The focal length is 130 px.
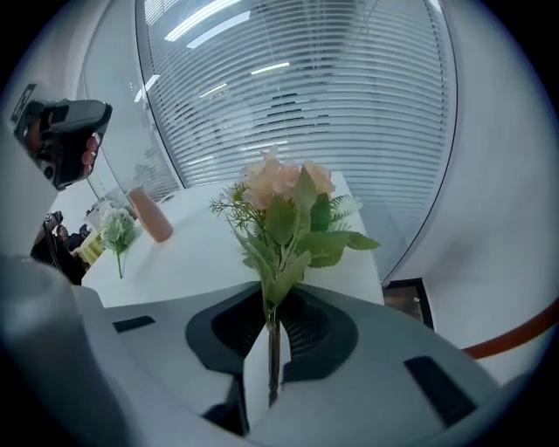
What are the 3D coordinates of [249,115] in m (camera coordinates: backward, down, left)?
(-0.335, -0.317, 0.086)

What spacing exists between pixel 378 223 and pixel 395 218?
0.07 metres

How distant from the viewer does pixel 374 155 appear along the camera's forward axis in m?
0.32

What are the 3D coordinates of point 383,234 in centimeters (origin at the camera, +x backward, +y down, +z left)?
(-46.7, 6.2, -44.8)

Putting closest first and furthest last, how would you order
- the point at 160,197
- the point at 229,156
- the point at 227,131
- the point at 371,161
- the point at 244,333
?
the point at 244,333 → the point at 371,161 → the point at 227,131 → the point at 229,156 → the point at 160,197

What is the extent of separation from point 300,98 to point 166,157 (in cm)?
60.8

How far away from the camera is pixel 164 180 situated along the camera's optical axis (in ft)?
1.93

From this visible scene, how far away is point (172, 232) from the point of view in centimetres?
28.1

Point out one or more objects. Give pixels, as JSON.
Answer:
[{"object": "blooms", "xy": [285, 189]}, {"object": "vase", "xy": [153, 213]}]

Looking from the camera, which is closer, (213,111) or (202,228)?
(202,228)

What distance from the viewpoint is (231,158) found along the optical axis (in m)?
0.44

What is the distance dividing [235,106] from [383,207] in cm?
60.0

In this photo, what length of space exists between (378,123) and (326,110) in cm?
15.2

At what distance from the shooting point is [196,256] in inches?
8.31

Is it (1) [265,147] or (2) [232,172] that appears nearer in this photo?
(1) [265,147]

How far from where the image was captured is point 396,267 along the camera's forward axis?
56.6cm

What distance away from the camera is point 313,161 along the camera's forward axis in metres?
0.38

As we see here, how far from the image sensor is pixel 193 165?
497mm
